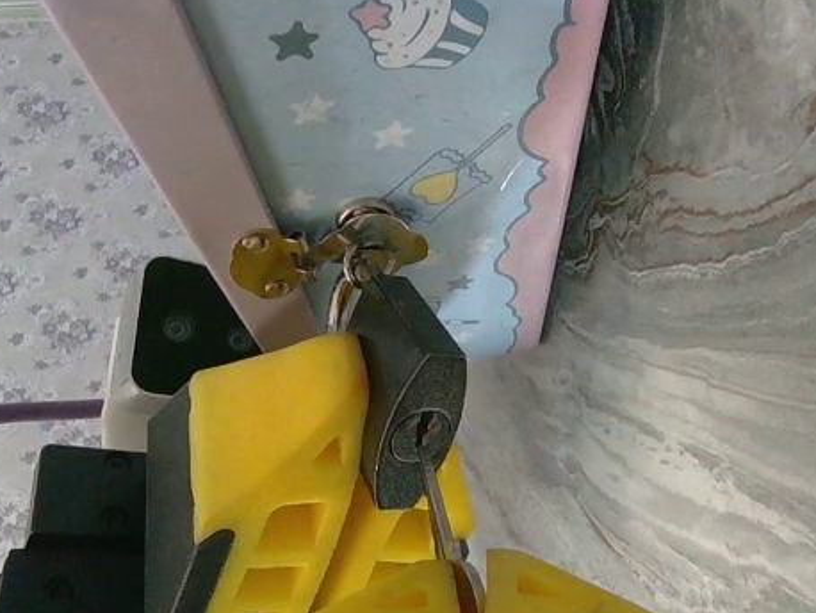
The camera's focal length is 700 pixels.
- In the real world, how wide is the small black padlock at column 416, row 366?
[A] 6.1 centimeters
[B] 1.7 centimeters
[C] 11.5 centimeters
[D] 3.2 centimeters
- B
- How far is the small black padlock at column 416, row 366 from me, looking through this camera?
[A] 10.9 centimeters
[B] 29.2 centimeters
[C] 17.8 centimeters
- A
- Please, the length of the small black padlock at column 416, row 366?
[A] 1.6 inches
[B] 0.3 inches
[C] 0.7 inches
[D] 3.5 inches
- A
